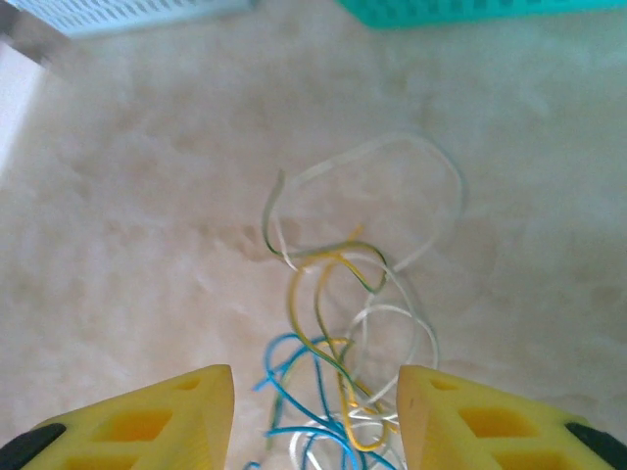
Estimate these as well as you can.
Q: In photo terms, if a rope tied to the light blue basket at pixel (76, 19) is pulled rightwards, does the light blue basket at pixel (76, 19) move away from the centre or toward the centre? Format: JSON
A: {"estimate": "toward the centre"}
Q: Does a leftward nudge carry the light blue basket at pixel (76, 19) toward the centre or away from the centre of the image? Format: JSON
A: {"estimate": "away from the centre"}
